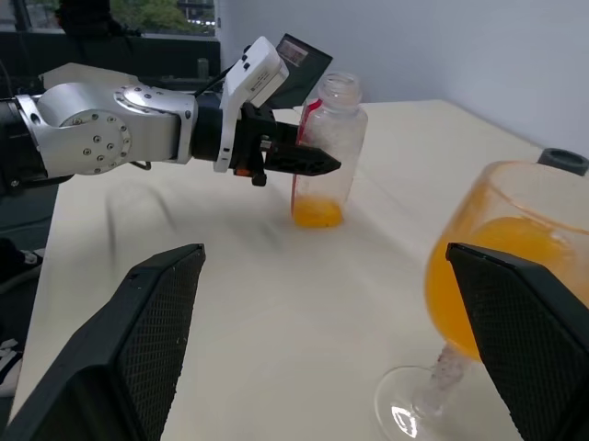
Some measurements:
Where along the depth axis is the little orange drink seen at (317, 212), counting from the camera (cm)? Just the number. 39.5
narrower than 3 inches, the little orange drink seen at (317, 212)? Yes.
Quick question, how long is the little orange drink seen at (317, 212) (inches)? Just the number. 2.2
